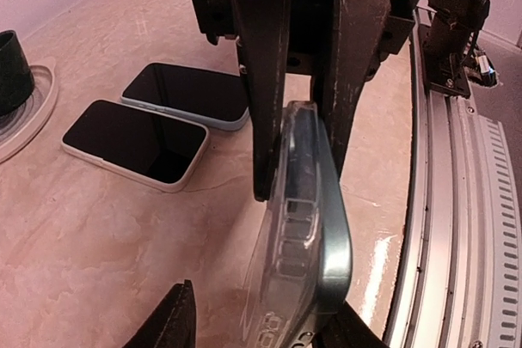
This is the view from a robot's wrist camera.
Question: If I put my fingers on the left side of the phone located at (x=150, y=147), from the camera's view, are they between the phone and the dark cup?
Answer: Yes.

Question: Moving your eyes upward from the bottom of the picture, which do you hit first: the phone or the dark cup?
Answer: The phone.

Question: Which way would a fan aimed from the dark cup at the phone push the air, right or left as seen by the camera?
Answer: Right.

